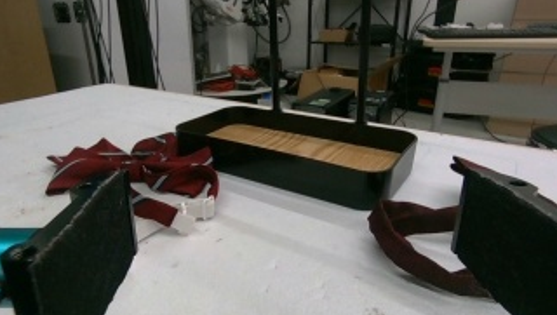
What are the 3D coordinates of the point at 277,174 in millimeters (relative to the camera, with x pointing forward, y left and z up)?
(294, 1, -14)

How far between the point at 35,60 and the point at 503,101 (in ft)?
7.077

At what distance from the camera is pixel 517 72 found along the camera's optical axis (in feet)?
7.127

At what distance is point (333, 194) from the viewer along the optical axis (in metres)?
0.272

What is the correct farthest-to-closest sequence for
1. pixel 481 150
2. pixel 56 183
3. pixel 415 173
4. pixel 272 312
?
pixel 481 150
pixel 415 173
pixel 56 183
pixel 272 312

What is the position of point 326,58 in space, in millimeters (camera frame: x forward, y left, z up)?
(3357, -408, 859)

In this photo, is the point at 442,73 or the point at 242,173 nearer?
the point at 242,173

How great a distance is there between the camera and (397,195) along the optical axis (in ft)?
0.939

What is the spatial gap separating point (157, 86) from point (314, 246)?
1.449 m

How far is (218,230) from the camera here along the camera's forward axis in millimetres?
242

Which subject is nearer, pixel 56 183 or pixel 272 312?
pixel 272 312

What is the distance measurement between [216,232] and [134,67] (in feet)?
4.490

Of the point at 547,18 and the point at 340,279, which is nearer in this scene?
the point at 340,279

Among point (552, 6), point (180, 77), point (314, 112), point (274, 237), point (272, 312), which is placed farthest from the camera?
point (180, 77)

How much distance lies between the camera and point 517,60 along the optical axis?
7.103 feet

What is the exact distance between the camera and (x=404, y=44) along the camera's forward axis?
2.744 metres

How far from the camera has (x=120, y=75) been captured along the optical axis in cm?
161.1

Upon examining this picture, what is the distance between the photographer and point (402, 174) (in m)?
0.292

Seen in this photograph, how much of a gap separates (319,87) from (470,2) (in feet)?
3.741

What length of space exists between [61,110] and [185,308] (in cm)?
46.0

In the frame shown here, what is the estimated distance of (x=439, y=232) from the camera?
22.9 centimetres

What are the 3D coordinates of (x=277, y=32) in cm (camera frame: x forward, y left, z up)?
(36.8, 0.2, 12.0)

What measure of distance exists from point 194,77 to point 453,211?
261.3 centimetres
